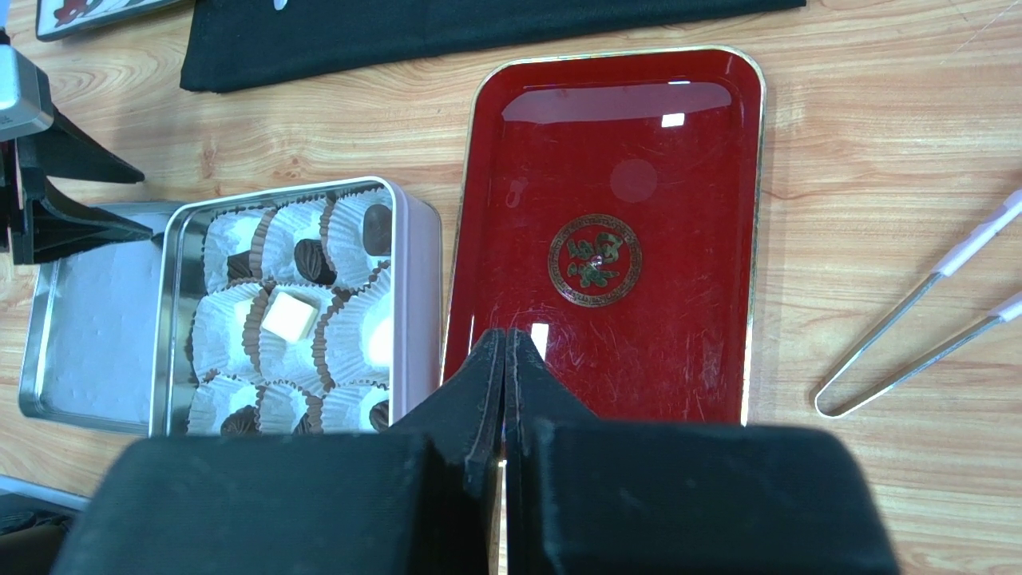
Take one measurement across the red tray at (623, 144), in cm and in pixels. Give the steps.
Actual size ≈ 16.8 cm
Opposite edges: (459, 218), (753, 240)
Size in the image = √((753 - 459)² + (240 - 218)²) = 295 px
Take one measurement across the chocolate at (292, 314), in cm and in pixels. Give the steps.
Actual size ≈ 2.7 cm
Opposite edges: (280, 336), (300, 301)
Size in the image = √((300 - 280)² + (336 - 301)²) = 40 px
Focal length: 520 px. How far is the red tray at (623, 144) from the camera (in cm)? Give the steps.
Depth = focal length × actual size / size in the image = 520 × 16.8 / 295 = 29.6 cm
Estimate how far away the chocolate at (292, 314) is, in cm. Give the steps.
Depth = focal length × actual size / size in the image = 520 × 2.7 / 40 = 35.1 cm
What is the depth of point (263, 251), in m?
0.36
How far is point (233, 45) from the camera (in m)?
0.42
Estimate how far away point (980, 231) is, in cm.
23.0
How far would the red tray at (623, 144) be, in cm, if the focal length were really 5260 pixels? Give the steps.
Depth = focal length × actual size / size in the image = 5260 × 16.8 / 295 = 299.6 cm
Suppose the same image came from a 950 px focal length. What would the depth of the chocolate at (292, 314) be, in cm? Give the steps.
Depth = focal length × actual size / size in the image = 950 × 2.7 / 40 = 64.1 cm
